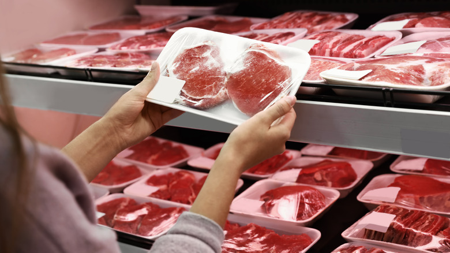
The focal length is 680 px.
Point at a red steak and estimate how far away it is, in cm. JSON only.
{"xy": [257, 79], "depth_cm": 99.1}
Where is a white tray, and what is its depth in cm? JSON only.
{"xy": [144, 187], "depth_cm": 144.9}
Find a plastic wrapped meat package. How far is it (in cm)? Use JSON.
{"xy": [225, 74], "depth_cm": 103.6}
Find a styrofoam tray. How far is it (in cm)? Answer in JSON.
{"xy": [228, 59], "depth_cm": 105.1}
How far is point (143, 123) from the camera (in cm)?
105.8
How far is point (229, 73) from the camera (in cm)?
102.0
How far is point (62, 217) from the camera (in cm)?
69.2
